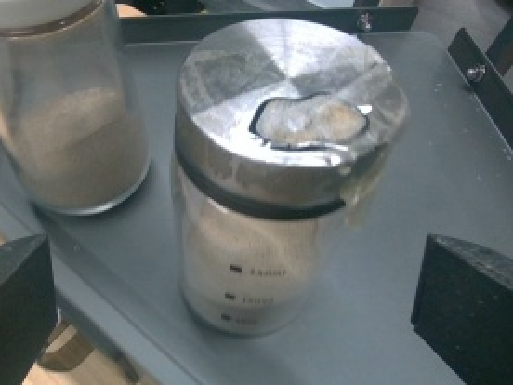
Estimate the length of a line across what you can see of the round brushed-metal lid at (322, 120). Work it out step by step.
Physical span ≈ 4.9 cm
Edge pixels: (178, 114), (403, 124)
Span in pixels = √((403 - 178)² + (124 - 114)²) = 225 px
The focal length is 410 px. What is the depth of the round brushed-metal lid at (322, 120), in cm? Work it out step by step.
Depth = focal length × physical span / span in pixels = 410 × 4.9 / 225 = 8.9 cm
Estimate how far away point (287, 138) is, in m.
0.085
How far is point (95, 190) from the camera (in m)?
0.185
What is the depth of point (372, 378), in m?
0.160
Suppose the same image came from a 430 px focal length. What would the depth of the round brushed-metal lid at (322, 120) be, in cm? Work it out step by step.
Depth = focal length × physical span / span in pixels = 430 × 4.9 / 225 = 9.4 cm
